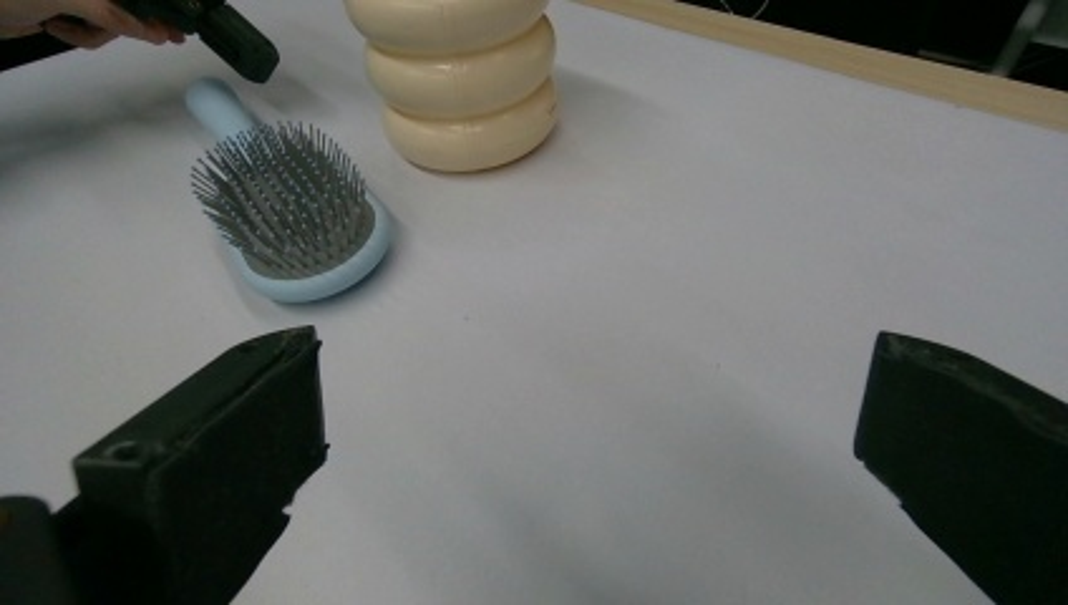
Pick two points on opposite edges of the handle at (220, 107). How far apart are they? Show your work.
Physical size: about 3.0 cm
Edges: (203, 125), (235, 93)
Apparent size = sqrt((235 - 203)^2 + (125 - 93)^2) = 45 px
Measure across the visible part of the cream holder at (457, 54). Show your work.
Physical size: about 9.2 cm
Edges: (376, 85), (552, 85)
Apparent size = 552 - 376 = 176 px
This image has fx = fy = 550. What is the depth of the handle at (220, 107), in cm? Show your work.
Distance = focal length * physical size / apparent size = 550 * 3.0 / 45 = 36.7 cm
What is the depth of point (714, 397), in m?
0.197
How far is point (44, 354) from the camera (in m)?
0.245
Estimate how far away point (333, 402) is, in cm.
21.3
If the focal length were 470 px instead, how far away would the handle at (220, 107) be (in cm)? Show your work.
Distance = focal length * physical size / apparent size = 470 * 3.0 / 45 = 31.3 cm
